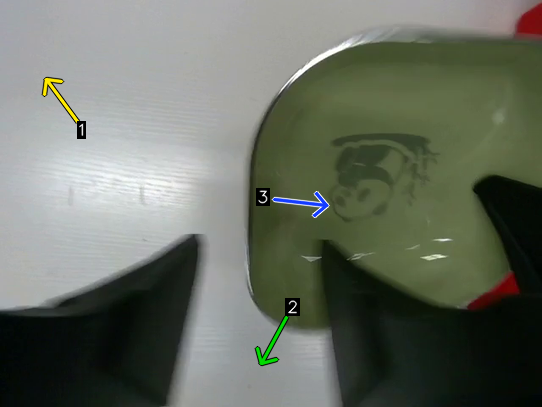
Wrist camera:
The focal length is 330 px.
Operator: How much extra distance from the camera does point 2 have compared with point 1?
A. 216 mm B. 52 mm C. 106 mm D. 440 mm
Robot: B
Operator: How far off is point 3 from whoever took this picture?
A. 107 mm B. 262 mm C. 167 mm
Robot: C
